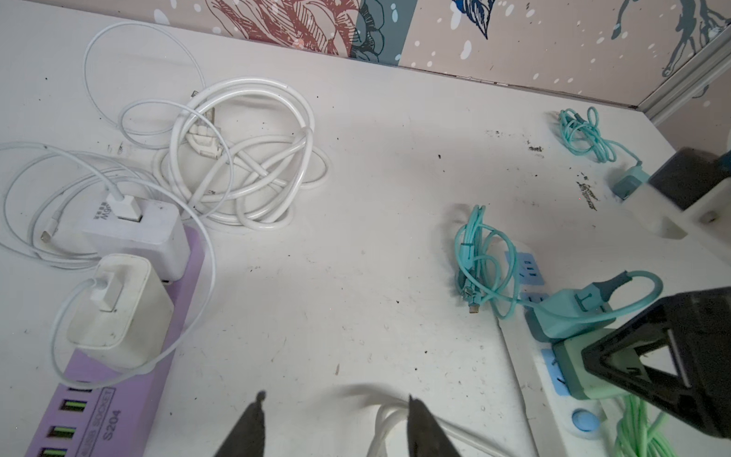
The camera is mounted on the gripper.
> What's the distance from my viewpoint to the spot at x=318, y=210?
32.1 centimetres
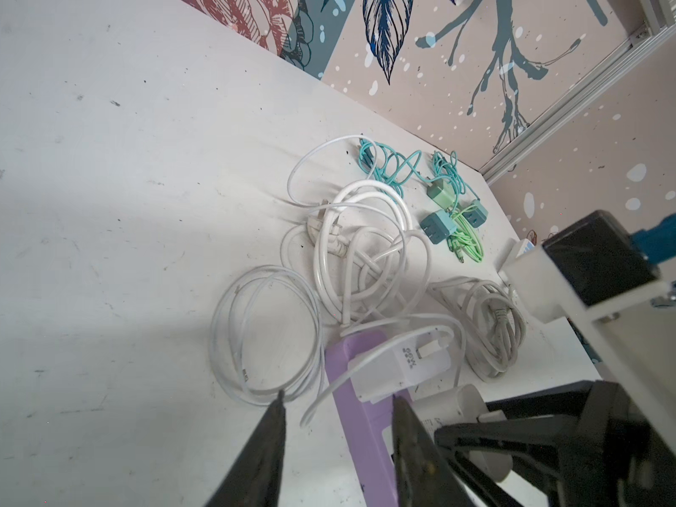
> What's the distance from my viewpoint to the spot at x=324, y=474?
19.5 centimetres
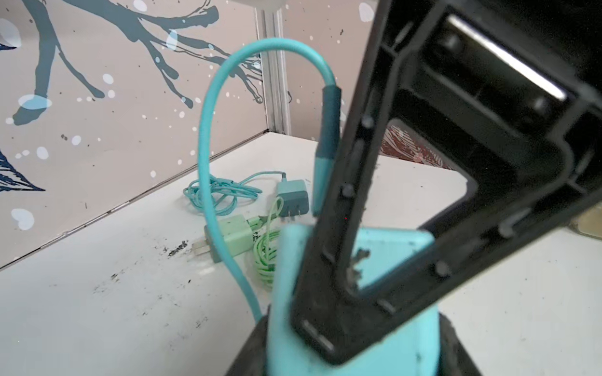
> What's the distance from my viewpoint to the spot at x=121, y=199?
54.9 centimetres
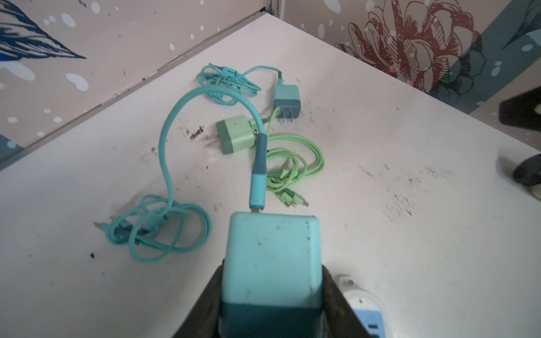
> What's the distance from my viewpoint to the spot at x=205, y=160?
26.6 centimetres
